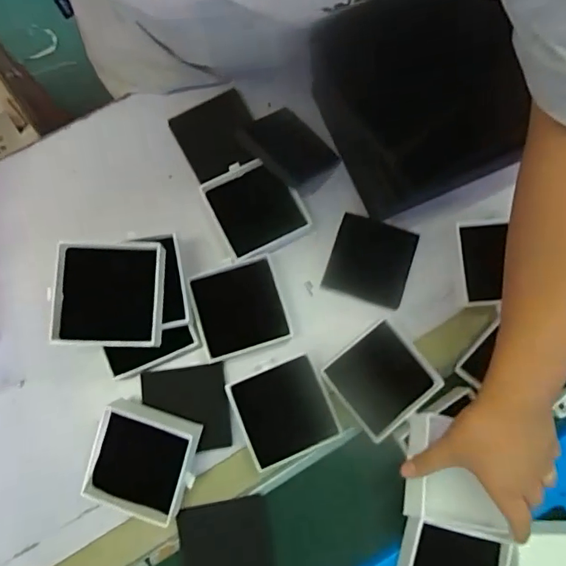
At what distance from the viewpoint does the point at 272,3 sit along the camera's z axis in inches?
11.20

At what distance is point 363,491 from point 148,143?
489 millimetres

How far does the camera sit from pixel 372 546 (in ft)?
1.82

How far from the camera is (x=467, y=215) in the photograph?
0.51 metres

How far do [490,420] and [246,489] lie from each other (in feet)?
0.82

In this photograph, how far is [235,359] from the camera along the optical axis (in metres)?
0.49

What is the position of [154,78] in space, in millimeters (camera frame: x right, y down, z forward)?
(-138, -220, 519)

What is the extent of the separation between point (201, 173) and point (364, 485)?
42.6cm

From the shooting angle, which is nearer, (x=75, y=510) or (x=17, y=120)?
(x=75, y=510)

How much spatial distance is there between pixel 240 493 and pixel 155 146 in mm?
381

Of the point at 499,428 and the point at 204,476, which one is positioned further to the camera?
the point at 204,476

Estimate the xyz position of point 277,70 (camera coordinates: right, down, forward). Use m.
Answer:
(-0.005, -0.219, 0.497)

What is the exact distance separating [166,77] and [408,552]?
53.0cm

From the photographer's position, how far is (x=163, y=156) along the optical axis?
0.54 metres

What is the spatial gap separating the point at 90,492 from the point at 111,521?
0.130 ft

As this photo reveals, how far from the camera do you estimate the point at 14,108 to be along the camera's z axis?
869 mm

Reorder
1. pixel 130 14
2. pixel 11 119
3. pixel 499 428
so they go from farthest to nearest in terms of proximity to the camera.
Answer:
pixel 11 119 > pixel 130 14 > pixel 499 428

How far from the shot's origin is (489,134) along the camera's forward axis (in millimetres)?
402

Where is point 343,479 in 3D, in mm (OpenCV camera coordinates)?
(77, 248, 608)

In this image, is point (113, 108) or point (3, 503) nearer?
point (3, 503)

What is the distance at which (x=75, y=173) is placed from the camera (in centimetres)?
53.4

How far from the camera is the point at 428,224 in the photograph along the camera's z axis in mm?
534

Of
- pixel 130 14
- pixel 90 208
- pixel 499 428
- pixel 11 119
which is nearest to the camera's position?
pixel 499 428
